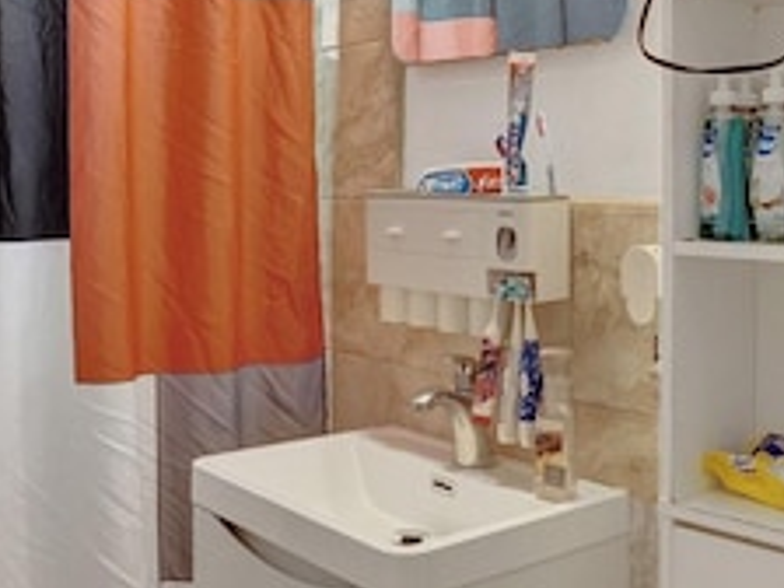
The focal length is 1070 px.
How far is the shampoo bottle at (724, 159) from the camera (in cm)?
112.7
